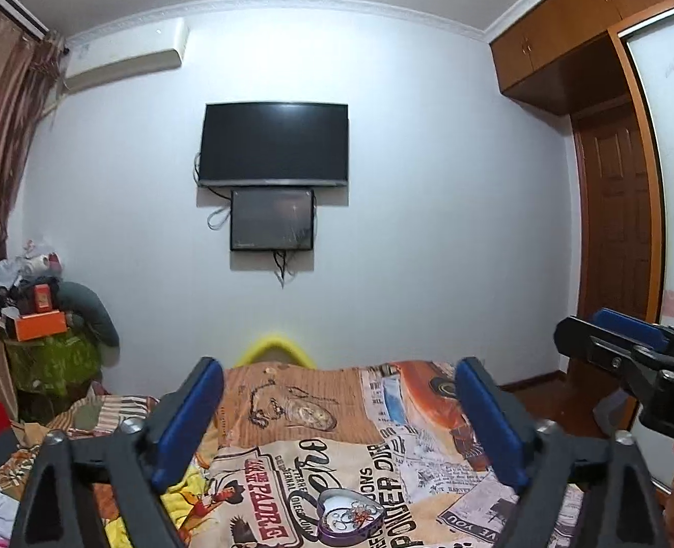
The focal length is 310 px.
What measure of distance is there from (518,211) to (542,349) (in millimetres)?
1019

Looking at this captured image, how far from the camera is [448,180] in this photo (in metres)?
1.650

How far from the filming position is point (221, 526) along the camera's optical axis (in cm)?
32.2

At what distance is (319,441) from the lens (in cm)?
57.4

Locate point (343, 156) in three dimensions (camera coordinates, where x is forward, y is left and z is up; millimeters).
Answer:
(1472, -31, 579)

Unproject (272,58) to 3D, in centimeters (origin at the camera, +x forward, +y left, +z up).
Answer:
(143.3, 36.7, 121.3)

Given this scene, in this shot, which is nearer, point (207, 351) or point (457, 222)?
point (207, 351)

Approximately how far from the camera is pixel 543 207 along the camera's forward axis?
1.788 meters

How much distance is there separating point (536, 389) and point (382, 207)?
1.715 meters

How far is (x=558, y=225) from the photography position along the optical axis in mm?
1825

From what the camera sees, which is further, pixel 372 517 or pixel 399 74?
pixel 399 74

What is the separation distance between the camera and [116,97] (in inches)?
50.89

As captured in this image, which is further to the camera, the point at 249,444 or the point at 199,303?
the point at 199,303

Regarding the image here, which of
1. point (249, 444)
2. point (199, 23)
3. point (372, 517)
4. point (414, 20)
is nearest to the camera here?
point (372, 517)

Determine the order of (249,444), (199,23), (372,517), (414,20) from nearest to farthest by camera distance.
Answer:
(372,517), (249,444), (199,23), (414,20)

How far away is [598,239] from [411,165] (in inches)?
56.64

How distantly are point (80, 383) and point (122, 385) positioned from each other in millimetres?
332

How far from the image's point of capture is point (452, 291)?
170.4cm

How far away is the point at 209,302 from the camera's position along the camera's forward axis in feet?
4.889

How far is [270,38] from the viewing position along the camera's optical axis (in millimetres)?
1416

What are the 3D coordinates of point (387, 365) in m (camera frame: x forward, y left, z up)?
(0.986, -0.166, -0.300)

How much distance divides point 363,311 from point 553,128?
2.005m

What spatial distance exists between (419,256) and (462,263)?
283 mm
